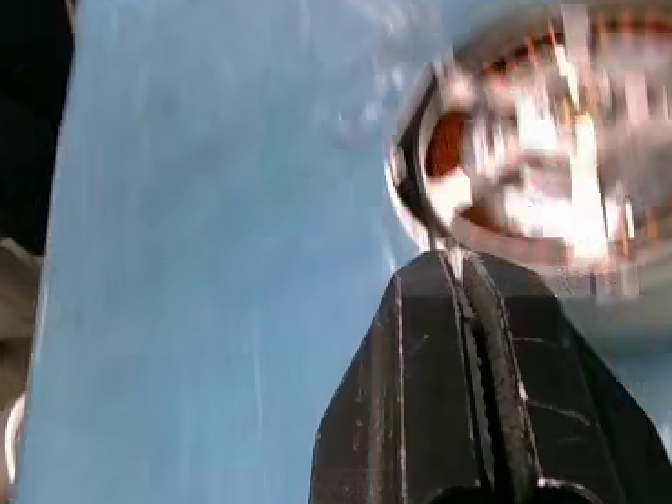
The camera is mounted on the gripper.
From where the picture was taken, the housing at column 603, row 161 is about 5.9 inches away.
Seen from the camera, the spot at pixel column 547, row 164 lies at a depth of 6.1 inches.
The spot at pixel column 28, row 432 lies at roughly 8.8 inches from the camera.
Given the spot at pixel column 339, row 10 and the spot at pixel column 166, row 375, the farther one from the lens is the spot at pixel column 339, row 10.
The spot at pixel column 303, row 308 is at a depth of 8.0 inches.
